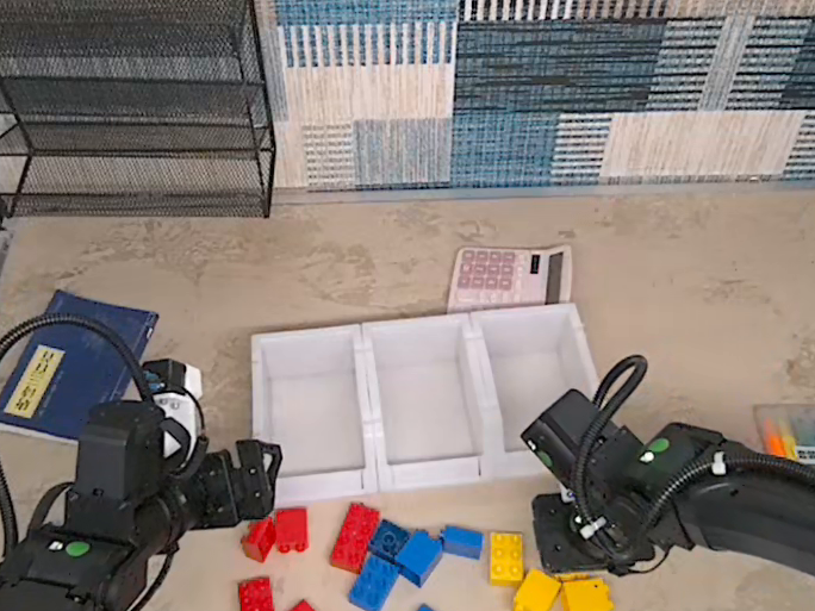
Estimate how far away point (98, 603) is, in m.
0.588
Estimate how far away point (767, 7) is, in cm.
106.1
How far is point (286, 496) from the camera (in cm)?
94.2
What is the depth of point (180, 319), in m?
1.105
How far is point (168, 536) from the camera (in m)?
0.709
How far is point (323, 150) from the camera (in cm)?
121.0
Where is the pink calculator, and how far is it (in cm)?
(484, 275), 112.0 cm
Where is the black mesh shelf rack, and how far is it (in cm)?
(93, 81), 112.0 cm
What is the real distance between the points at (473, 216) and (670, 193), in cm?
28.0
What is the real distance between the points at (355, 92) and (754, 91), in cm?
51.2
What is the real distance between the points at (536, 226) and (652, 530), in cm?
61.5
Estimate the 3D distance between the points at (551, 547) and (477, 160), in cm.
59.6
